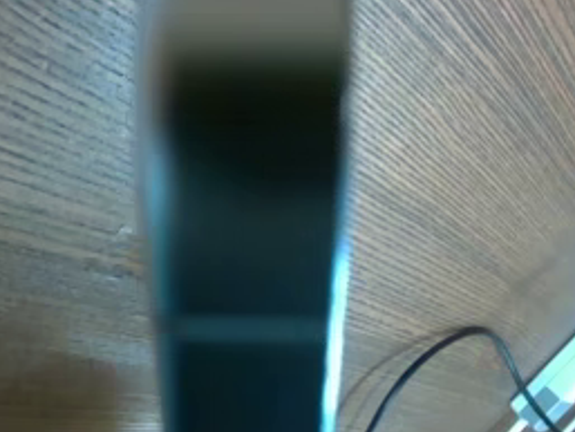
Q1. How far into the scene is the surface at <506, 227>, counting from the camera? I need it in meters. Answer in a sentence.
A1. The distance from the camera to the surface at <506, 227> is 0.336 m.

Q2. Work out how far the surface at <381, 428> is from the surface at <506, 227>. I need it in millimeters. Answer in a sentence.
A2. Between the surface at <381, 428> and the surface at <506, 227>, the distance is 138 mm.

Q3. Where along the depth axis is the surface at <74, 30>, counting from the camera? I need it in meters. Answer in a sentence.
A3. Looking through the camera, the surface at <74, 30> is about 0.150 m away.

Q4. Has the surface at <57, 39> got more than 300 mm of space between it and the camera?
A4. No

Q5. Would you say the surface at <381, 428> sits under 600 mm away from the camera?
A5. Yes

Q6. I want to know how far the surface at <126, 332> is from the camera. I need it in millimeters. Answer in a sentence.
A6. The surface at <126, 332> is at a depth of 217 mm.

